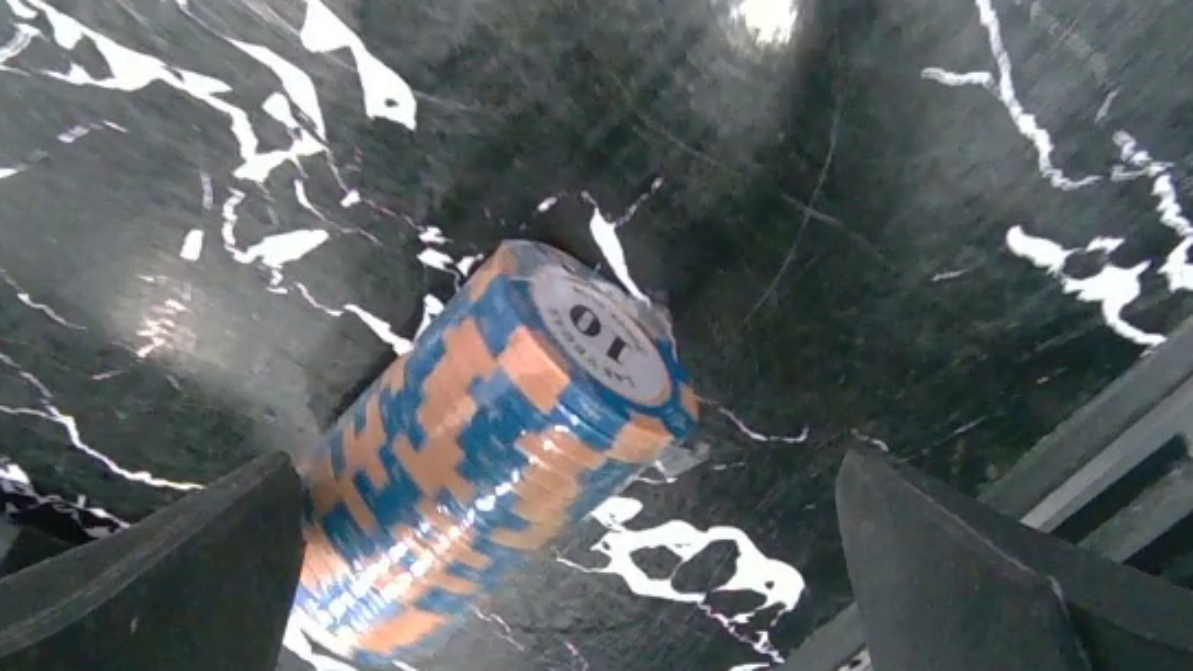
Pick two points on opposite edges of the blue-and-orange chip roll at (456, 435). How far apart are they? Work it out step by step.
Actual size ≈ 3.6 cm
Edges: (396, 361), (546, 547)
Size in pixels = √((546 - 396)² + (547 - 361)²) = 239 px
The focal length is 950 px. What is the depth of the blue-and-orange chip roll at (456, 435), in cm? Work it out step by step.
Depth = focal length × actual size / size in pixels = 950 × 3.6 / 239 = 14.3 cm
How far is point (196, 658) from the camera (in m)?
0.10
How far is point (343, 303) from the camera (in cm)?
16.7
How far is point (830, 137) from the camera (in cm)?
14.9
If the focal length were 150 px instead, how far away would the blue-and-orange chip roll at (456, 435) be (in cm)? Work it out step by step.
Depth = focal length × actual size / size in pixels = 150 × 3.6 / 239 = 2.3 cm
